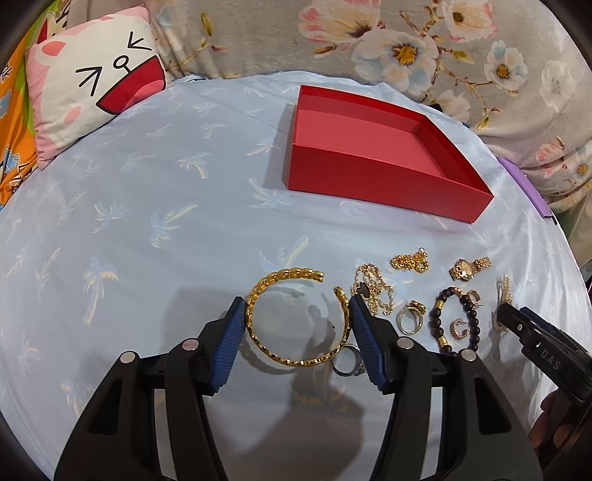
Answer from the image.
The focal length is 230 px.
is the camera less than 9 centimetres away from pixel [242, 165]
no
how far is it pixel [363, 220] to pixel [403, 221]
Measure in centimetres. Round it. Don't use digits.
five centimetres
Report the depth value at pixel [223, 223]. Measure in centimetres. Round it. Don't use digits.
eighteen centimetres
At what distance from the camera does pixel [403, 221] appear? Measure in centimetres. Round it. Don't use digits.
twenty-one centimetres
How far does pixel [363, 220] lie from the point of view of this shot? Measure in centimetres. Round it. Don't use digits.
twenty centimetres
Need the closer of pixel [378, 107] and pixel [350, 336] to the camera.
pixel [350, 336]
Estimate how far from the lens pixel [407, 133] is. Measure in centimetres. Round it. Don't use digits.
thirty-six centimetres
